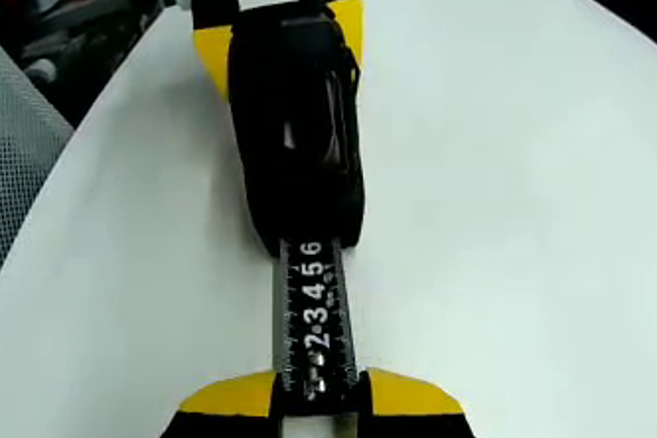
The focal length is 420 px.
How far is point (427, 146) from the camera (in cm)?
21.5
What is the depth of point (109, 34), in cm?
101.1
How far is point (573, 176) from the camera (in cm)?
18.8
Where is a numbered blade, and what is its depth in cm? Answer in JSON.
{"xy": [318, 371], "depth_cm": 11.3}
